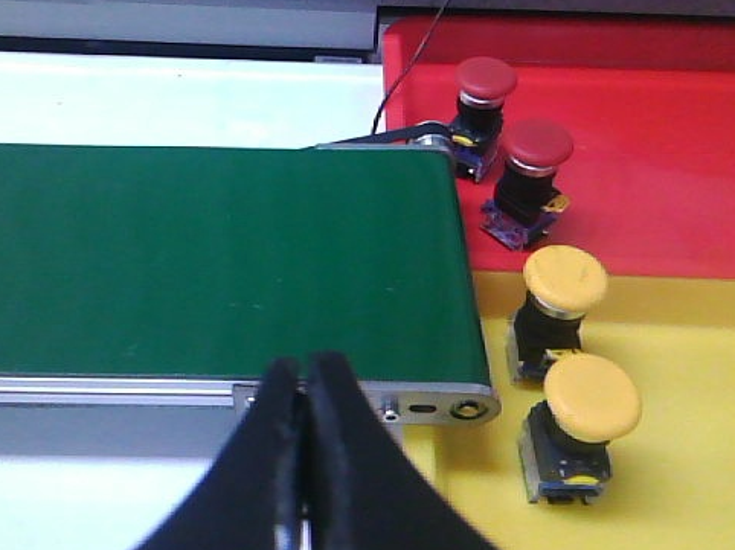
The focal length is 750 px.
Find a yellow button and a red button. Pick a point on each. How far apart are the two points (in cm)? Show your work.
Yellow button: pixel (590, 395), depth ≈ 30.4 cm
Red button: pixel (485, 78), depth ≈ 45.5 cm
Difference in the image plane ≈ 15.4 cm
Depth difference = 45.5 - 30.4 = 15.1 cm
Total distance = √(difference in the image plane² + depth difference²) = √(15.4² + 15.1²) = 21.6 cm
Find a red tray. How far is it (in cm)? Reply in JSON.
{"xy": [676, 108], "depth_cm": 55.4}
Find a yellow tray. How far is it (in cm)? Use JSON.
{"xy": [696, 512], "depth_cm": 34.8}
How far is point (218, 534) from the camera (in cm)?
6.9
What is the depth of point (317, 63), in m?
0.60
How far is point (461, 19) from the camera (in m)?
0.56
